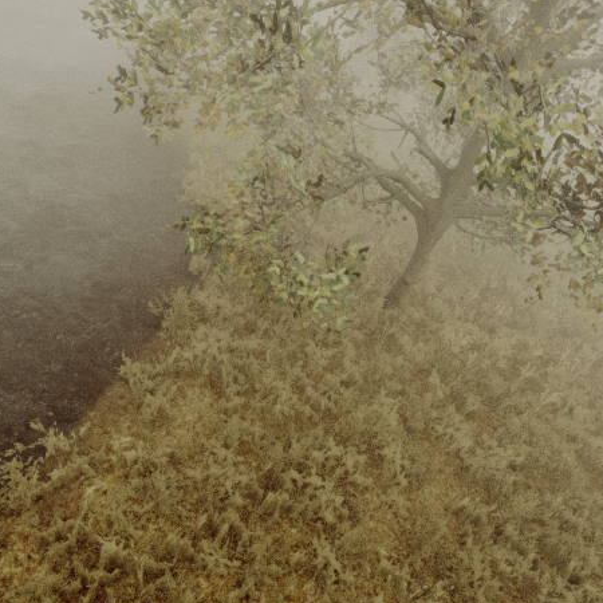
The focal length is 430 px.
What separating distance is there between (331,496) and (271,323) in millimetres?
2825

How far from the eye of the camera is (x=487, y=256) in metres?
10.3

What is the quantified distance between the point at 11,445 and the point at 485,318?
7060mm

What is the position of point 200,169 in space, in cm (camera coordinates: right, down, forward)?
(-234, -313, 1010)

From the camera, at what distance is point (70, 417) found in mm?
4970

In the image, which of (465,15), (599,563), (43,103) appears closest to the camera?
(465,15)

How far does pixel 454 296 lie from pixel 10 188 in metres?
8.32

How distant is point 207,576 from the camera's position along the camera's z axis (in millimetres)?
4197

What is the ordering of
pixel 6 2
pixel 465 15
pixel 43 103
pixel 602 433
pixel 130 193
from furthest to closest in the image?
pixel 6 2 → pixel 43 103 → pixel 130 193 → pixel 602 433 → pixel 465 15

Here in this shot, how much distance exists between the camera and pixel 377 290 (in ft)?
26.1

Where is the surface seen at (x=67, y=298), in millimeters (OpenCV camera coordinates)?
(-3191, -74, 6199)

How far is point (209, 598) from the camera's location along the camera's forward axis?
4.08m

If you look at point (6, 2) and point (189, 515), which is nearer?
point (189, 515)

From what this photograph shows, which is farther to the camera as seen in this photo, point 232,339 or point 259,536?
point 232,339

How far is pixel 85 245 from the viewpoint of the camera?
709cm

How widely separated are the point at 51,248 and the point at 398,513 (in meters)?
6.17

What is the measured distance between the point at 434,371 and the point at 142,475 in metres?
4.14

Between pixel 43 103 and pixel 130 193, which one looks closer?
pixel 130 193

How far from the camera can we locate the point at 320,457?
4.86 meters

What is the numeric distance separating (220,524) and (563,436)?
5.24 meters

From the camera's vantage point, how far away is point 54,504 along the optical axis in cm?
406

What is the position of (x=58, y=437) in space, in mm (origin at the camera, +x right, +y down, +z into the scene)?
(-2499, 1390, 4777)

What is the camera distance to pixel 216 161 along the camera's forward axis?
9912 millimetres
